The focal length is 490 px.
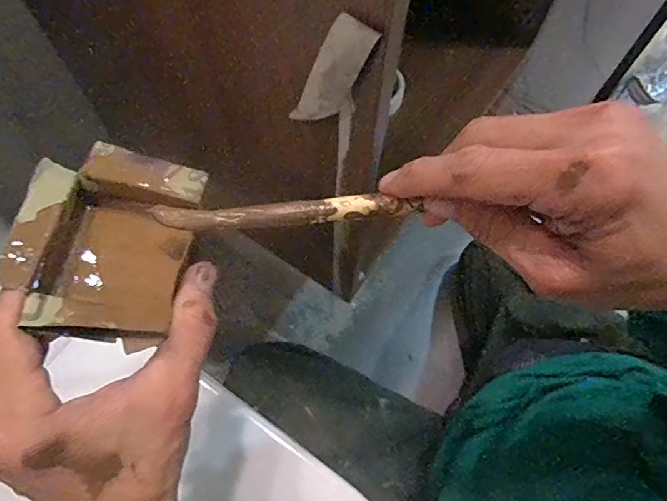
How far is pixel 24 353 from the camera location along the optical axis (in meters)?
0.187

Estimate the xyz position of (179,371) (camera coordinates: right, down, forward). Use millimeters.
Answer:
(-66, 52, 204)

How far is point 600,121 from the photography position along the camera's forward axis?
0.589 feet

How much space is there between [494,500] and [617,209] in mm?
333

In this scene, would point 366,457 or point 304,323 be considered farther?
point 304,323

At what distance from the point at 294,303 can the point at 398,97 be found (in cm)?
40.7

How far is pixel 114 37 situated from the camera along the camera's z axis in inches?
21.94

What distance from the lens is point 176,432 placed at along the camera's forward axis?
0.678 ft

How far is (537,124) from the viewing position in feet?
0.648

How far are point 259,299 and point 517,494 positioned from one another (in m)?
0.596

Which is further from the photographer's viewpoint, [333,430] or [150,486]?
[333,430]

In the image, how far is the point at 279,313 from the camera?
914 mm

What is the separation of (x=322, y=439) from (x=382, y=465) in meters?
0.079

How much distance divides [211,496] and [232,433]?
0.159 feet

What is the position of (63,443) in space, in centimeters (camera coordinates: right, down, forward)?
(-10.3, 7.4, 18.1)

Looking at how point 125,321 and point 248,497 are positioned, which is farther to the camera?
point 248,497

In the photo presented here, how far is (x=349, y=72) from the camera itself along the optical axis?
0.275 metres

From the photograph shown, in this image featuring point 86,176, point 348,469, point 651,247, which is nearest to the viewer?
point 651,247

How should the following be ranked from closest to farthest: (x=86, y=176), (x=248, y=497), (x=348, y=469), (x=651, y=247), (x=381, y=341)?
(x=651, y=247) < (x=86, y=176) < (x=248, y=497) < (x=348, y=469) < (x=381, y=341)

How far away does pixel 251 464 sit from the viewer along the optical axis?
376 mm

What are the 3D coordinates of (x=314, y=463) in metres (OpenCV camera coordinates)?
(-0.015, 0.169, 0.380)

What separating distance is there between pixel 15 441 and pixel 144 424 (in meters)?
0.046

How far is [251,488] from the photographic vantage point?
0.369 metres
